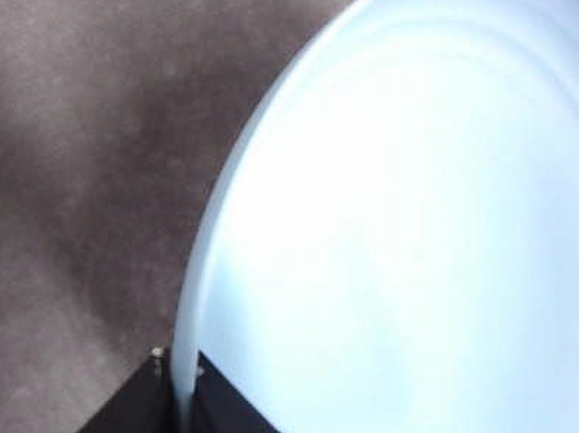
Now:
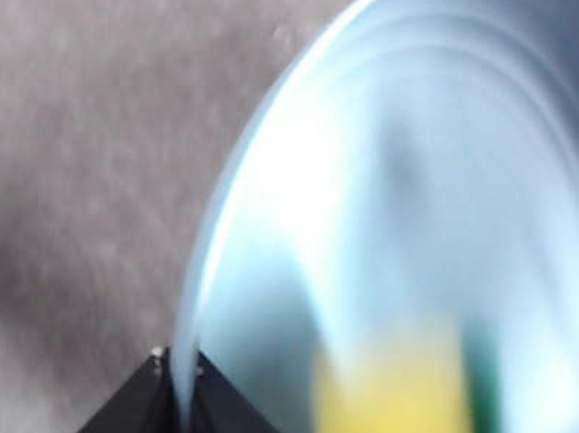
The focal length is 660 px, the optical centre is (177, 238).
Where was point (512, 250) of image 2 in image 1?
out of view
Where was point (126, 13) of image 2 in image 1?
hidden
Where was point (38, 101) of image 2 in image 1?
hidden
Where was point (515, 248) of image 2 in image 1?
out of view
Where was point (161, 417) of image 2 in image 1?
on the gripper
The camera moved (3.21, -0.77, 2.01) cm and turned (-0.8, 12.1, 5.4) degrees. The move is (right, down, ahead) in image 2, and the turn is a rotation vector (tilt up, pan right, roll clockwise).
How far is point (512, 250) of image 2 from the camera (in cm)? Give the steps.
Match in image 1: out of view, so can't triangulate
Depth ≈ 19.7 cm
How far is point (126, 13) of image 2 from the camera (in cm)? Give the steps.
Match in image 1: hidden, so can't triangulate
Depth ≈ 35.7 cm
